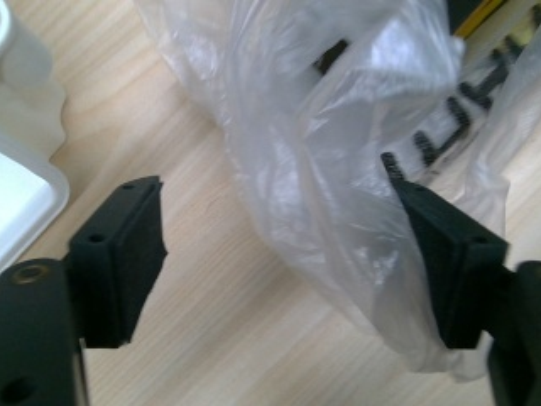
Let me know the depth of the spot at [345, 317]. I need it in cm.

16.7

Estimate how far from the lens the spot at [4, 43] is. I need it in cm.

9.4

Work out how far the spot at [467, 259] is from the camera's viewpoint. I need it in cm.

7.6

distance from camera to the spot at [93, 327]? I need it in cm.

7.5

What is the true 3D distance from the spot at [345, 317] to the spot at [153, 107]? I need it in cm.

13.3

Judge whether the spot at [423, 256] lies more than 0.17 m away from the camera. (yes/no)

No.

